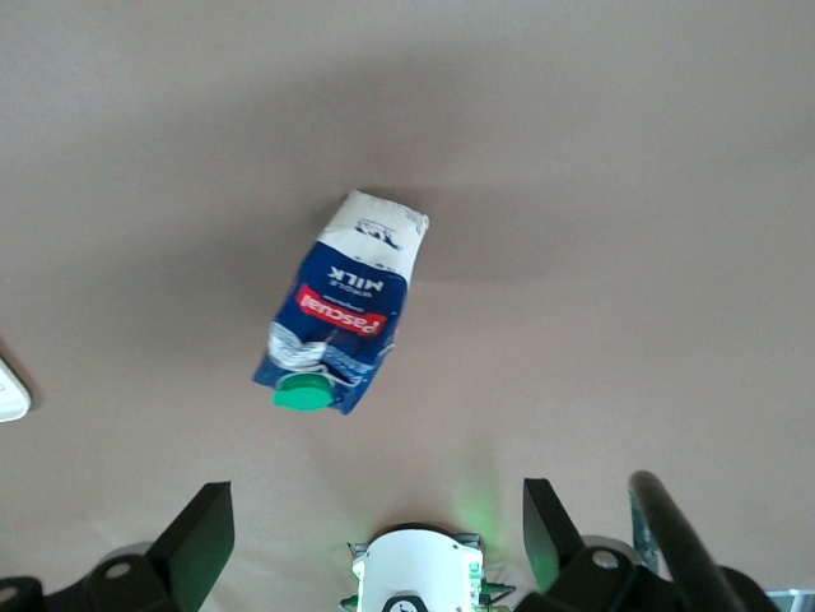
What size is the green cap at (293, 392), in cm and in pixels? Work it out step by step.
Actual size: about 3.6 cm
Edge pixels: (274, 392), (331, 392)
Size in pixels = 331 - 274 = 57 px
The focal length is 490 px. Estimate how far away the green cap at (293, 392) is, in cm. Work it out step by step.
Depth = focal length * actual size / size in pixels = 490 * 3.6 / 57 = 30.9 cm
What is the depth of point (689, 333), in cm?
49.4
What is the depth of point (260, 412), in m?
0.58
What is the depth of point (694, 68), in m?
0.37
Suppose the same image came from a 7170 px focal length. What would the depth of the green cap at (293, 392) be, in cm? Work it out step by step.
Depth = focal length * actual size / size in pixels = 7170 * 3.6 / 57 = 452.8 cm
